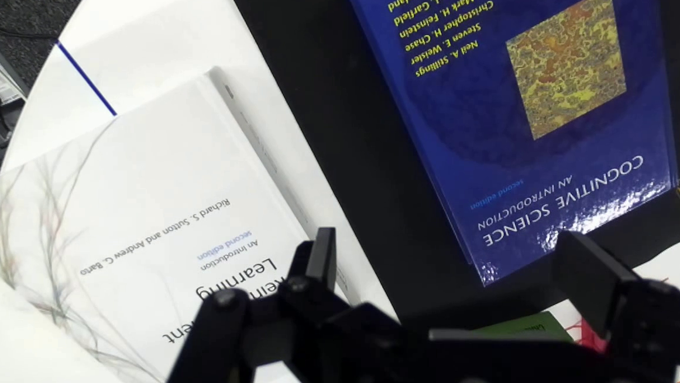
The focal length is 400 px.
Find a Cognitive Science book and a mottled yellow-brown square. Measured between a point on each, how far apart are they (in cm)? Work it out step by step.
Cognitive Science book: pixel (493, 120), depth ≈ 27.4 cm
Mottled yellow-brown square: pixel (569, 65), depth ≈ 26.8 cm
Difference in the image plane ≈ 6.1 cm
Depth difference = 27.4 - 26.8 = 0.6 cm
Distance = √(difference in the image plane² + depth difference²) = √(6.1² + 0.6²) = 6.1 cm
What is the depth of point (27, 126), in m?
0.264
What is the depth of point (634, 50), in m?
0.273
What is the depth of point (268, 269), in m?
0.296
